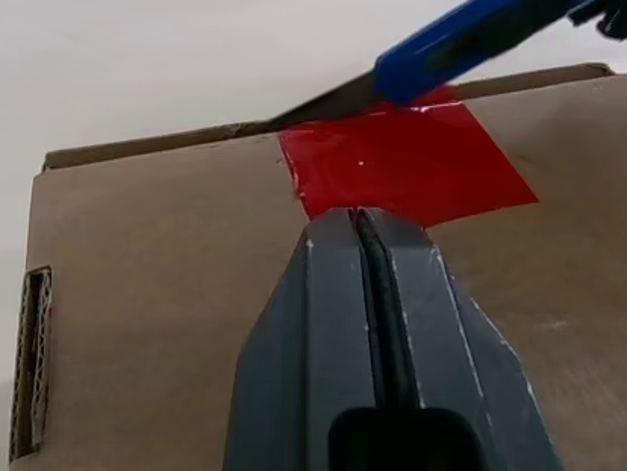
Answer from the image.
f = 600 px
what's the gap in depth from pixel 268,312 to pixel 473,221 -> Subtracting the depth of pixel 268,312 from that of pixel 473,221 gives 45 millimetres.
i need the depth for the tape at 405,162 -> In this image, the depth of the tape at 405,162 is roughly 126 millimetres.
